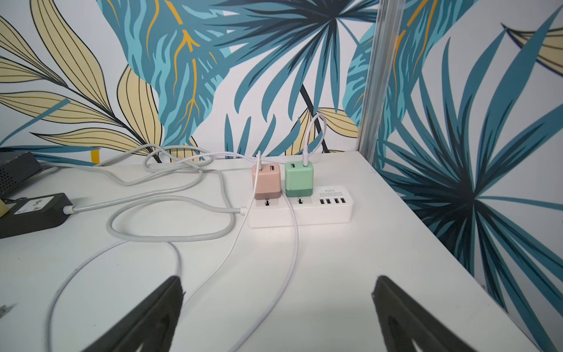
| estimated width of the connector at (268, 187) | 3.4 centimeters. |
